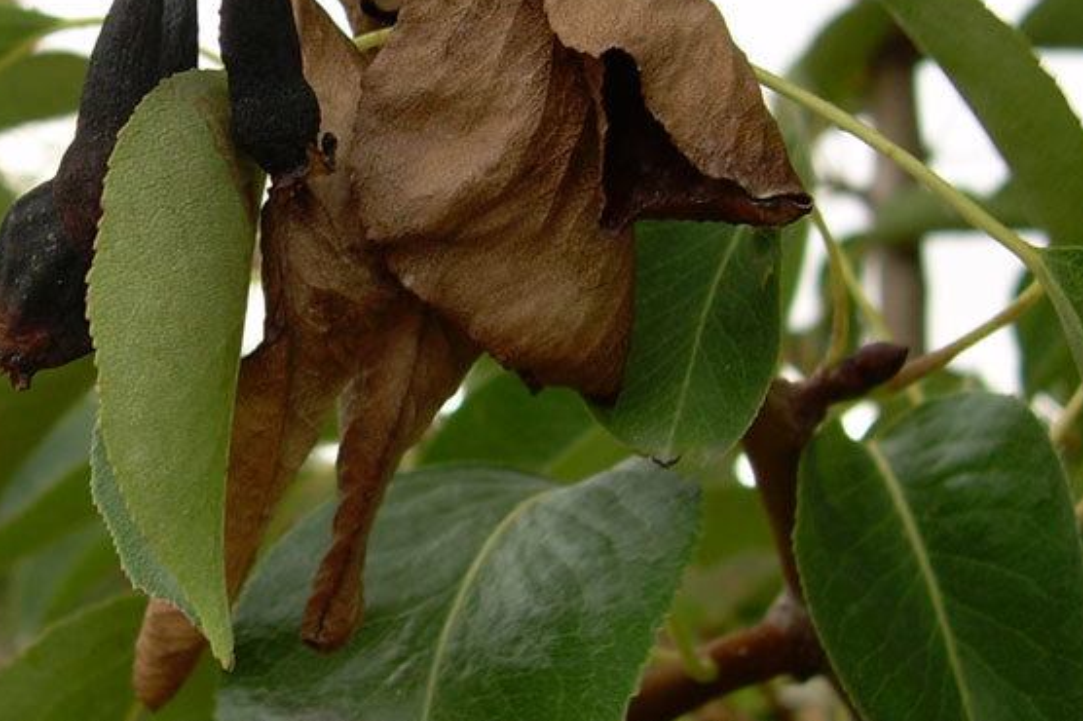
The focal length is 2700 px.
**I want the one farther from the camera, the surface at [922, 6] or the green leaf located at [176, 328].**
surface at [922, 6]

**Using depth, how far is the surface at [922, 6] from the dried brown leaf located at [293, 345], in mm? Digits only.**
91

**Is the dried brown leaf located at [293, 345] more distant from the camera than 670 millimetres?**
nope

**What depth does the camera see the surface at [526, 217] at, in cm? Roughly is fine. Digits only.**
27

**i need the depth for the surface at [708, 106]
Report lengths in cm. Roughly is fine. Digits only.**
27

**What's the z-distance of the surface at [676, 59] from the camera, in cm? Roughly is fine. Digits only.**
27

